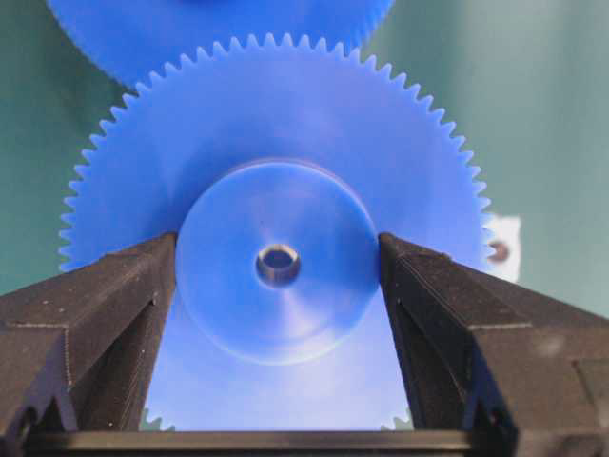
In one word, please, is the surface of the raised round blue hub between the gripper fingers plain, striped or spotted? Plain
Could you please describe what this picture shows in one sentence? Two dark gripper fingers are on either side of the round, raised hub of a large blue toothed gear, with part of another blue round piece behind it and a green surface below.
Between the point at (540, 92) and the point at (415, 136), what's closest to the camera? the point at (415, 136)
Say which is more distant from the camera: the point at (16, 303) or the point seen at (286, 125). the point seen at (286, 125)
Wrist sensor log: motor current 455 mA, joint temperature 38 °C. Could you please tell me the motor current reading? 455 mA
How long would a straight line from the point seen at (286, 125) to the point at (324, 297) be? 46 millimetres
